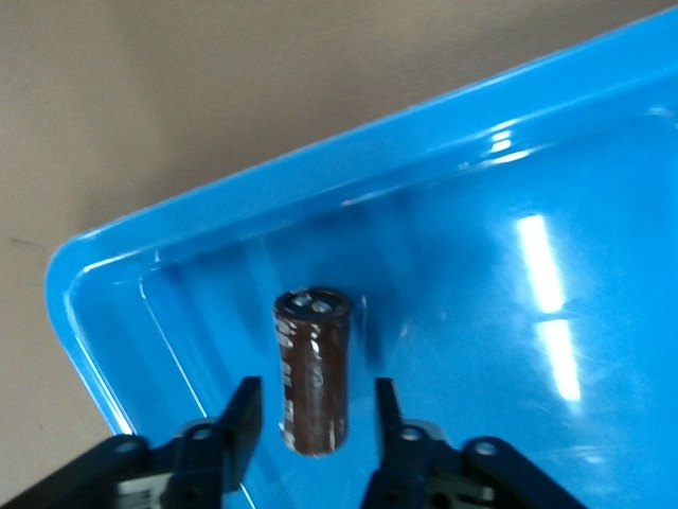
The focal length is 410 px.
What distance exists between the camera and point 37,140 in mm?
174

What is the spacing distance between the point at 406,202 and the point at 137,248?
0.09 meters

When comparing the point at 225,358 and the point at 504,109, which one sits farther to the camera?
the point at 225,358

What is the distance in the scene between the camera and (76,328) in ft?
0.54

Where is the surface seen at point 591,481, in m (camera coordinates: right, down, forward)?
(0.102, 0.092, 0.167)

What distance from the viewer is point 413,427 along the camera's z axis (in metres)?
0.12

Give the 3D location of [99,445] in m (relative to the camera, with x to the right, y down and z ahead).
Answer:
(-0.065, 0.050, 0.109)

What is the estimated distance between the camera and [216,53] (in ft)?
0.48

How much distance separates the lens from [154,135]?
16.1 cm

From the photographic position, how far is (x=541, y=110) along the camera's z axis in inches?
3.86

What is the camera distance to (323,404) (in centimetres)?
15.7

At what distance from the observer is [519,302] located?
0.15 metres

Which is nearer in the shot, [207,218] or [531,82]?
[531,82]

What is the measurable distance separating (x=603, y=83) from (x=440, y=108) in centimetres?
3.7

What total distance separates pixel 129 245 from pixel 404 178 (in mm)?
96

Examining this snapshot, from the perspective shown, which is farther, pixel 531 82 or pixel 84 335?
pixel 84 335

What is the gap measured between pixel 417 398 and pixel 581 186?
0.10 metres

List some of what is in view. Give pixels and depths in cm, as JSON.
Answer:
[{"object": "dark brown electrolytic capacitor", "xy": [314, 371], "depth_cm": 15.0}, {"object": "tray floor", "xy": [509, 350], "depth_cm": 15.3}]
